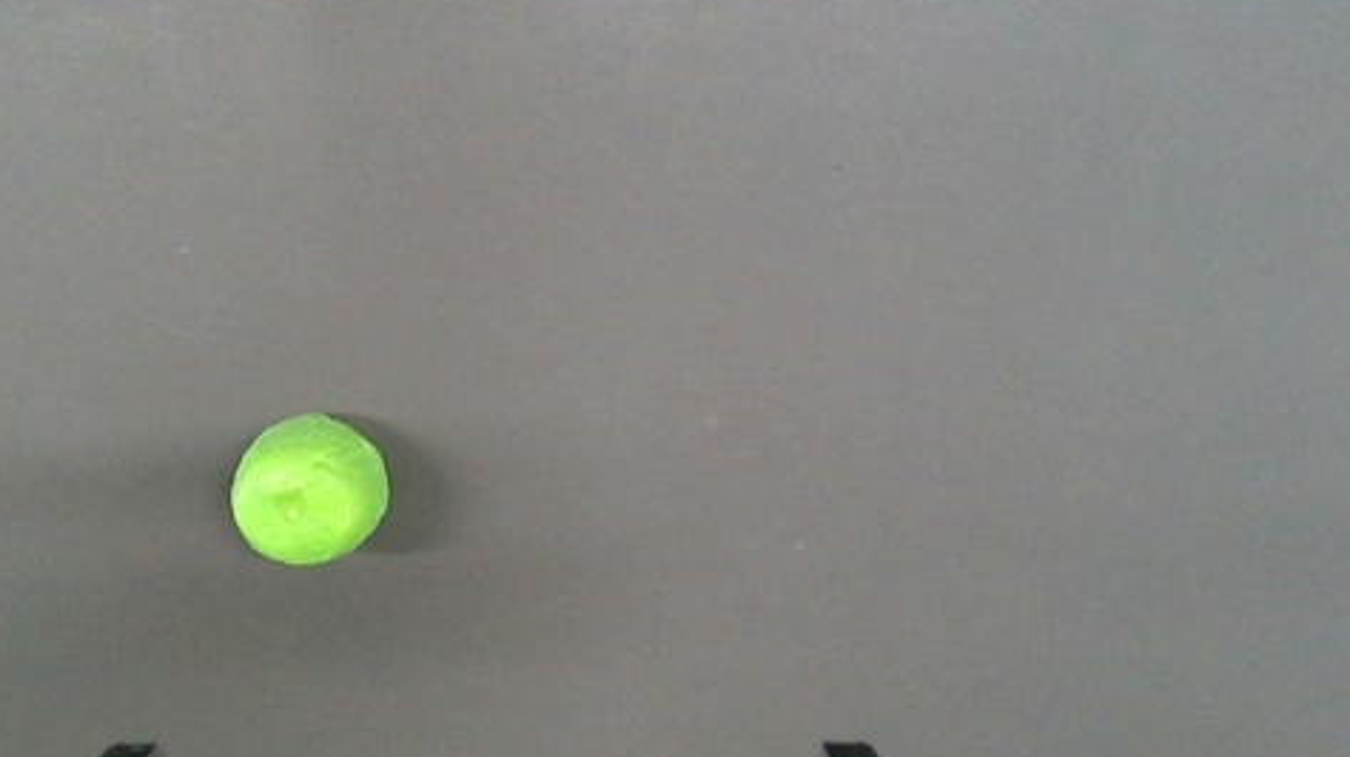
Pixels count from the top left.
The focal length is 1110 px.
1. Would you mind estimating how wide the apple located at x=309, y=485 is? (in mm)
About 80 mm.
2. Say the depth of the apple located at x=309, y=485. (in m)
Estimated at 0.539 m.
